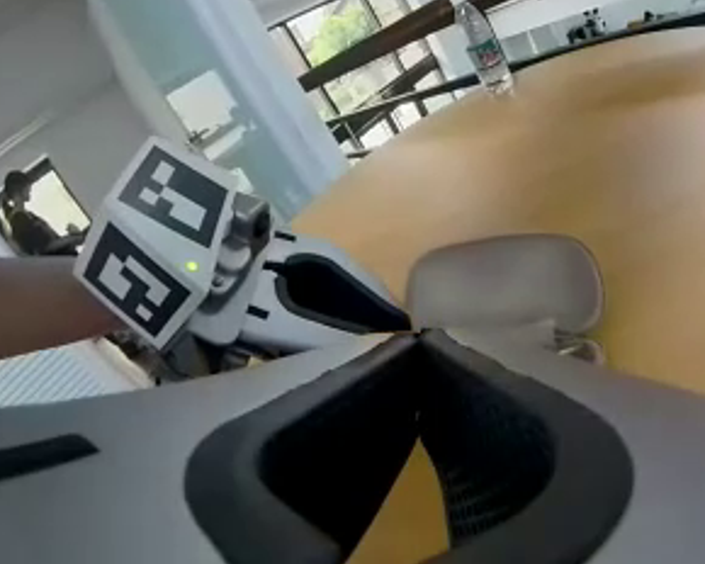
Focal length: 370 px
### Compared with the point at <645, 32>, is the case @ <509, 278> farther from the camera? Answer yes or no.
no

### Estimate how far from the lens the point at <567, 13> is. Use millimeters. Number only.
4242

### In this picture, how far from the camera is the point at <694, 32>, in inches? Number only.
13.5

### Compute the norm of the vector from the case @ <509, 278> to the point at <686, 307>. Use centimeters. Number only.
13.1

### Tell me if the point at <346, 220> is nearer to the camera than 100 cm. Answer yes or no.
yes

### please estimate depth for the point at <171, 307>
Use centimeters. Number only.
18.5

